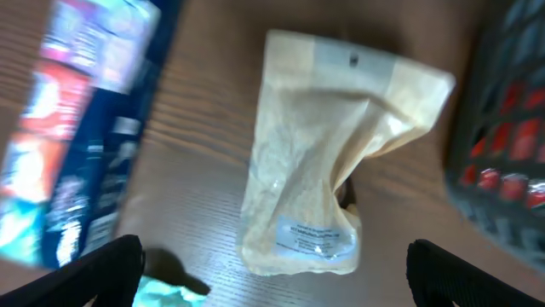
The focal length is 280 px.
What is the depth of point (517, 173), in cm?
17.8
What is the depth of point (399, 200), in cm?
27.9
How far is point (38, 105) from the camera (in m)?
0.207
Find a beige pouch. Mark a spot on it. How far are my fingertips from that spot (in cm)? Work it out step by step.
Where the fingertips would meet: at (271, 252), depth ≈ 9.5 cm
Beige pouch: at (352, 99), depth ≈ 23.4 cm
Ahead = object depth - fingertip depth = 23.4 - 9.5 = 13.9 cm
Right of the fingertips ≈ 6.8 cm
Down from the fingertips ≈ -8.0 cm
Total distance = sqrt(ahead^2 + right^2 + down^2) = sqrt(13.9^2 + 6.8^2 + (-8.0)^2) = 17.4 cm
